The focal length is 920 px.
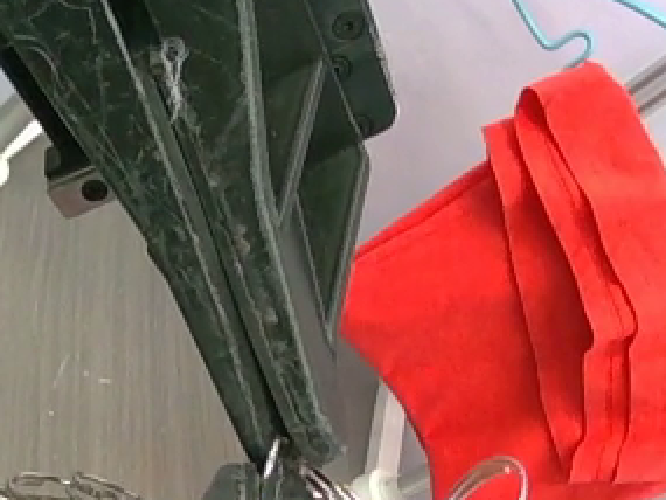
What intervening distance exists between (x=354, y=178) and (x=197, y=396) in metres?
0.62

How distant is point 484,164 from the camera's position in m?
0.74

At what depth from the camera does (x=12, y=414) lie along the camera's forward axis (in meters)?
0.63

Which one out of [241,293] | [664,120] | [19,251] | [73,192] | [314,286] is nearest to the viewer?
[241,293]

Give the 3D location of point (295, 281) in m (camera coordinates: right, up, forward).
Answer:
(-0.006, -0.005, 0.152)

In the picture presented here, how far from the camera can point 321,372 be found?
14.9 centimetres

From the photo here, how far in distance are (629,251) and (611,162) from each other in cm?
6.6

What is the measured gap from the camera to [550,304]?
2.344 feet

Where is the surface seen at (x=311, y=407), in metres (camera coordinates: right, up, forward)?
(-0.003, -0.025, 0.142)

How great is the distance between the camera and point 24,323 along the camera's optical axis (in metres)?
0.69

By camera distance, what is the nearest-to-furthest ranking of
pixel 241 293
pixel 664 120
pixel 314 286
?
1. pixel 241 293
2. pixel 314 286
3. pixel 664 120

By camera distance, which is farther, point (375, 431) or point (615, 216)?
point (375, 431)

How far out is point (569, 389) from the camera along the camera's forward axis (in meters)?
0.71

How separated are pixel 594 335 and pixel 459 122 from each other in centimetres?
37.0

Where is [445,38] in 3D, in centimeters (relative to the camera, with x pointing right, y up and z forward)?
(10.2, 19.3, 89.3)

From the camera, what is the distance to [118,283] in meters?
0.79

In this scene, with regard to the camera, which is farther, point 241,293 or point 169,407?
point 169,407

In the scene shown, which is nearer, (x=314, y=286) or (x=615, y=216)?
(x=314, y=286)

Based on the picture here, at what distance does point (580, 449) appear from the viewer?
69.3 centimetres

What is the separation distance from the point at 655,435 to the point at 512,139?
0.790 feet

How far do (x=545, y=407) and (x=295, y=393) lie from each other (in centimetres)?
61.3

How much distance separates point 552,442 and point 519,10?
1.257ft

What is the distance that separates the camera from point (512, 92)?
3.102 ft
